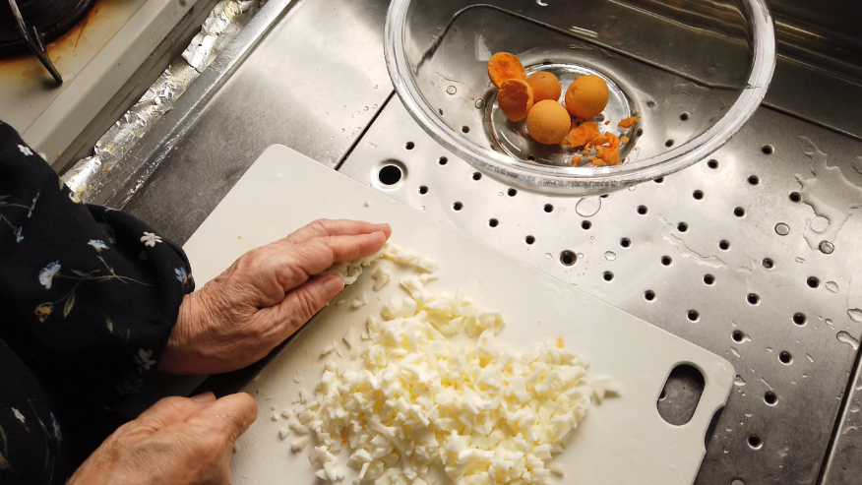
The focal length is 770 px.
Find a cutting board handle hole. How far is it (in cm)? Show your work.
Location: (681, 394)
Endpoints: (670, 423), (691, 365)
Span in pixels = √((691 - 670)² + (423 - 365)²) = 62 px
Real span ≈ 4.8 cm
Distance = focal length × real span / span in pixels = 770 × 4.8 / 62 = 59.6 cm
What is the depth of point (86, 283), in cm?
53.5
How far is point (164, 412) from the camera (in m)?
0.563
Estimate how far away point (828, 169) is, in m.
0.649
